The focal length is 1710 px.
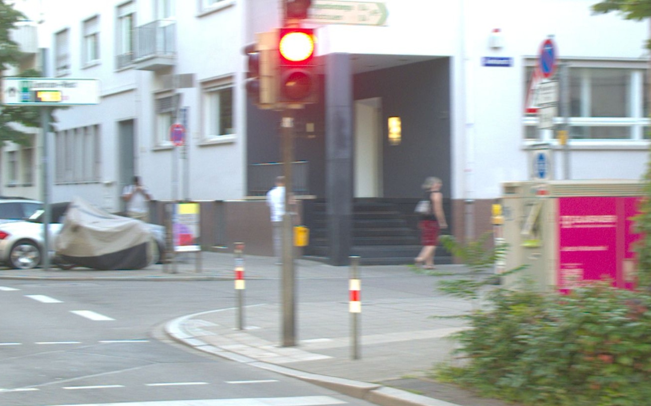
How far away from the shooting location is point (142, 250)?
31927 mm

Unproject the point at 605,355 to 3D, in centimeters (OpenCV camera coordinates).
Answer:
(181, 98, 1105)

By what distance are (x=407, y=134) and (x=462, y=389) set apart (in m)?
23.4

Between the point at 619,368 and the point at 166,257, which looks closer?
the point at 619,368

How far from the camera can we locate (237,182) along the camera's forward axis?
39208 mm

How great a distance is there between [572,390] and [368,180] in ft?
87.8

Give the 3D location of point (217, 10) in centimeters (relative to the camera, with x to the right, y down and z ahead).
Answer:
(-258, -458, 4076)

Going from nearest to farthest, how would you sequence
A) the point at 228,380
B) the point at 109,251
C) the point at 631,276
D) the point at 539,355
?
the point at 539,355 → the point at 631,276 → the point at 228,380 → the point at 109,251

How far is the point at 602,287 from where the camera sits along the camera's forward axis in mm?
13611

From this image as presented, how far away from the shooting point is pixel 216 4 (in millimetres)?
40750

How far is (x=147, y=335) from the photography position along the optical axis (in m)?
18.7

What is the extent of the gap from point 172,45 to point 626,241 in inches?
1183

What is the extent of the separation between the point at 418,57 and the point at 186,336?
16086mm

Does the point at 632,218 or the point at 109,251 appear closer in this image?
the point at 632,218

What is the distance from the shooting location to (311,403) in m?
13.1

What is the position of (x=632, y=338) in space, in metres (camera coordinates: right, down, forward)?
(1.99, 0.87, 11.06)

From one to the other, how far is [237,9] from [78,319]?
19559mm

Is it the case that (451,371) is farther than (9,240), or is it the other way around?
(9,240)

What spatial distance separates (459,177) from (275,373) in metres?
19.0

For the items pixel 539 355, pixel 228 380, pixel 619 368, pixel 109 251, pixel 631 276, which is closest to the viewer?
pixel 619 368

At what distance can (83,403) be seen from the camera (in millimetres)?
12869

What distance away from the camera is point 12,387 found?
1383 cm

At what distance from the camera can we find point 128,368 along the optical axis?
15.5 meters
